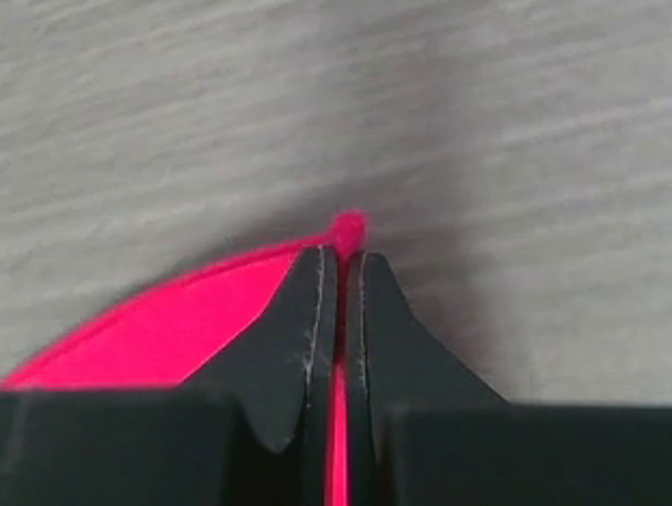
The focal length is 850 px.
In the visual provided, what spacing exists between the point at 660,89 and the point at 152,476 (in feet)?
0.456

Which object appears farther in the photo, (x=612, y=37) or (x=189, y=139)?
(x=189, y=139)

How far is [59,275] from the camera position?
7.45 inches

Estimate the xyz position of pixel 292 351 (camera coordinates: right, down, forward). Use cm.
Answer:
(-0.5, 1.1, 9.5)

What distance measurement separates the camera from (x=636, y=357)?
6.50 inches

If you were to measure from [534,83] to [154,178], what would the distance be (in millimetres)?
80

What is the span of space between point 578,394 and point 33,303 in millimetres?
119

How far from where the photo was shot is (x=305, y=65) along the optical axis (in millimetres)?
164

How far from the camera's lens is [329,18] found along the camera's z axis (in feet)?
0.525

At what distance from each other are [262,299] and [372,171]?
34 mm

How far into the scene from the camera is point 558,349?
0.168 m

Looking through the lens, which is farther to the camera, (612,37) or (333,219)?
(333,219)

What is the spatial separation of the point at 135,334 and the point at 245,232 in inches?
1.32

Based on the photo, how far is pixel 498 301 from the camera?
6.62 inches

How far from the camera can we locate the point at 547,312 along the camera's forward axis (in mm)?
167

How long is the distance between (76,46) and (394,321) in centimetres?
10.4

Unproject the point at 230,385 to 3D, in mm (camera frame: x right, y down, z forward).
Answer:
(-10, 13, 86)

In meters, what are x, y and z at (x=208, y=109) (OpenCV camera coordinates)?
(-0.026, -0.029, 0.171)

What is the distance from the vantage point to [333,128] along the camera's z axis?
16.6 cm

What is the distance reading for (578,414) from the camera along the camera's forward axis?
0.115ft
